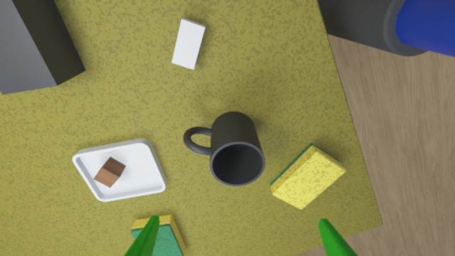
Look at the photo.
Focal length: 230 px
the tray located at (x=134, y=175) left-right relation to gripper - left
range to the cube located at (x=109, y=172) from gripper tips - 10.4 inches
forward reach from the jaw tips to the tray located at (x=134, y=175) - 7.8 inches
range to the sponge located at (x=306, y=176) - 14.0 inches
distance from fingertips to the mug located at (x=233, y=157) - 8.0 inches
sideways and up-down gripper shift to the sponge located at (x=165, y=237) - 4.7 inches left, 10.1 inches down
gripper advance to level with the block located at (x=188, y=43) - 7.2 inches
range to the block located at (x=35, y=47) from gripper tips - 9.7 inches
